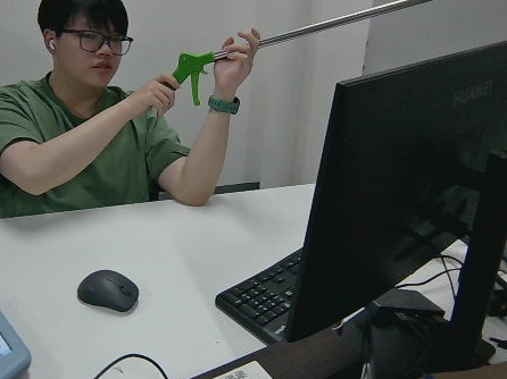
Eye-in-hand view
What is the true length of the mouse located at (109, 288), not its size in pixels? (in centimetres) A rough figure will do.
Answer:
10 cm
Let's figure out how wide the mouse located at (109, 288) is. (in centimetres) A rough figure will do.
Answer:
6 cm
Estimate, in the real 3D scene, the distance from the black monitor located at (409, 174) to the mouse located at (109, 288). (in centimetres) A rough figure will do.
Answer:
50 cm
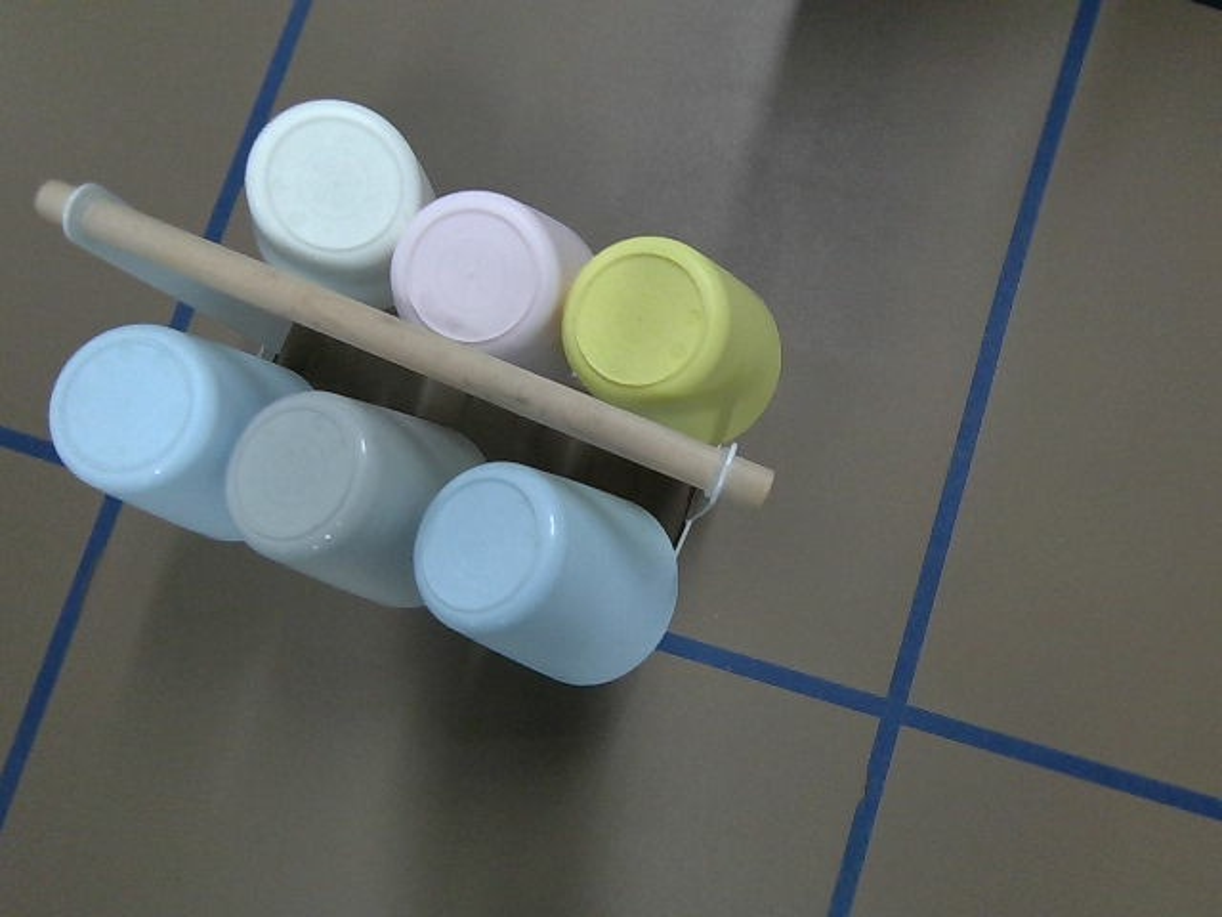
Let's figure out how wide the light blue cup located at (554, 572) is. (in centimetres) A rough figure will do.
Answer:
6 cm
